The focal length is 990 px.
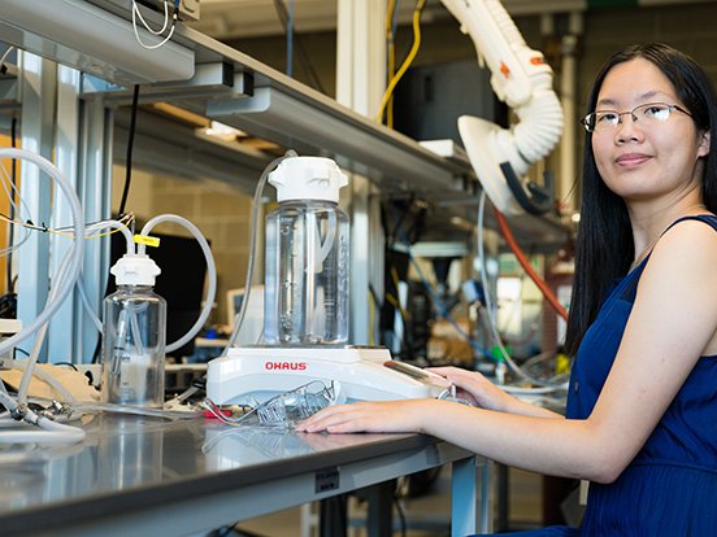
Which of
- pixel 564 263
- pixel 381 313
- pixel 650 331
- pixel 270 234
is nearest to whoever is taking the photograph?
pixel 650 331

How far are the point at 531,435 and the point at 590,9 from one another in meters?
5.41

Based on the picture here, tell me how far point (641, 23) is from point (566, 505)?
3911mm

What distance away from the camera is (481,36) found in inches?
101

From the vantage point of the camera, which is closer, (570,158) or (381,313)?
(381,313)

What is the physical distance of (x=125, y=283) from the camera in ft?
4.62

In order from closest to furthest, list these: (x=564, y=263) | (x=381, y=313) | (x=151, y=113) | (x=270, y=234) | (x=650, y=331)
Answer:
(x=650, y=331) < (x=270, y=234) < (x=151, y=113) < (x=381, y=313) < (x=564, y=263)

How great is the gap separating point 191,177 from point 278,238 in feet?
3.42

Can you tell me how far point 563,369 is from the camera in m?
3.63

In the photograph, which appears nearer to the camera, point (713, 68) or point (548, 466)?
point (548, 466)

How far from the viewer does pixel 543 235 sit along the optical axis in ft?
13.3

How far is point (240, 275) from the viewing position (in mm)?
6604

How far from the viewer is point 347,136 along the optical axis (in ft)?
6.70

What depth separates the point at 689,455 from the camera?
122 cm

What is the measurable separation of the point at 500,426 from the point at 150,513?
54cm

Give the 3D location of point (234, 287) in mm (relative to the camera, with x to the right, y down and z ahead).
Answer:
(-839, 127, 6679)

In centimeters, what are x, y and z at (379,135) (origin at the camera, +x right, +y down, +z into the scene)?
(5, -29, 214)

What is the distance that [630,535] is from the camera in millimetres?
1240

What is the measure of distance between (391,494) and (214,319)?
5.41 ft

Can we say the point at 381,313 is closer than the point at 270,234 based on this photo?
No

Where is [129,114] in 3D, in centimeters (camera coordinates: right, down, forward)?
(-46, -31, 197)

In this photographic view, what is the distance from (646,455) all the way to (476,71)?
186cm

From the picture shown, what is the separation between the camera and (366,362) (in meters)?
1.33
